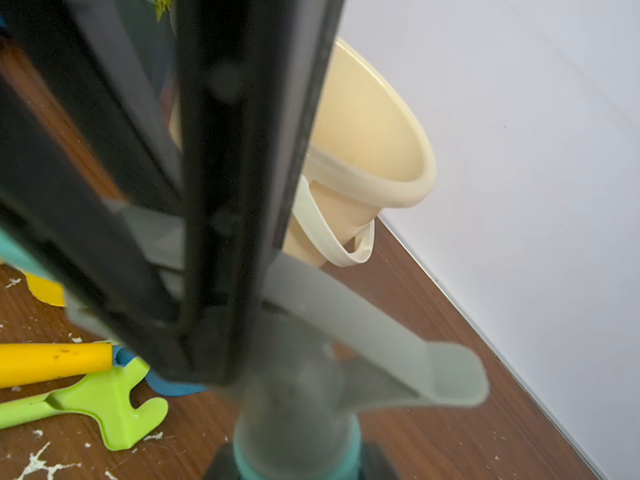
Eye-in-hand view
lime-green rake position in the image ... column 113, row 404
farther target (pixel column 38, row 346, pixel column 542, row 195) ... pixel column 542, row 195
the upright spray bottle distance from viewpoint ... not in frame
